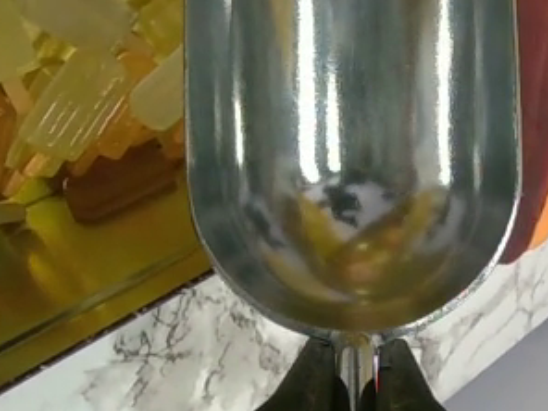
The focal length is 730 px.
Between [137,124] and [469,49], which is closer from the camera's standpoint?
[469,49]

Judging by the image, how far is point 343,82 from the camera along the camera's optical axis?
12.6cm

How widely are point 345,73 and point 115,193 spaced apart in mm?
91

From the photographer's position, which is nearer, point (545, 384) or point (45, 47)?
point (45, 47)

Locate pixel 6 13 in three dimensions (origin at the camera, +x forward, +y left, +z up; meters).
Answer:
(0.162, 0.054, 0.039)

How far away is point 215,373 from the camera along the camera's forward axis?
30.6cm

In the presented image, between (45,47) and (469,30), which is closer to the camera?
(469,30)

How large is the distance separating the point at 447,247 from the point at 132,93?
102 mm

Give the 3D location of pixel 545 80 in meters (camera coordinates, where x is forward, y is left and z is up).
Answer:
(0.286, -0.110, 0.051)

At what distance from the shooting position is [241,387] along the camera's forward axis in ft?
1.068

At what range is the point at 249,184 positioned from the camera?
12.6 centimetres

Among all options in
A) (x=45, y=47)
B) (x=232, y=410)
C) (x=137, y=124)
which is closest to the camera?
(x=45, y=47)

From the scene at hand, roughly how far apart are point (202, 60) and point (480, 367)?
45.0 centimetres

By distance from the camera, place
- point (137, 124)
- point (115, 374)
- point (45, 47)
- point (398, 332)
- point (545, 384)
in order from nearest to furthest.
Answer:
1. point (398, 332)
2. point (45, 47)
3. point (137, 124)
4. point (115, 374)
5. point (545, 384)

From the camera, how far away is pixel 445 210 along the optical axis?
119mm

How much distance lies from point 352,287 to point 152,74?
0.094 meters

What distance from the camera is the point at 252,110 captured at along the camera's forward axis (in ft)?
0.419

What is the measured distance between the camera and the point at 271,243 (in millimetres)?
124

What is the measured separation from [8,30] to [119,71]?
0.091 ft

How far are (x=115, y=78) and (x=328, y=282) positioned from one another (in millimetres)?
90

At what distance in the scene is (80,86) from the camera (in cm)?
18.0

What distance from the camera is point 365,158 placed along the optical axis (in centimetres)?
12.4

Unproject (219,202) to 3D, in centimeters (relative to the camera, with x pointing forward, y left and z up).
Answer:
(12.6, 0.9, 0.0)
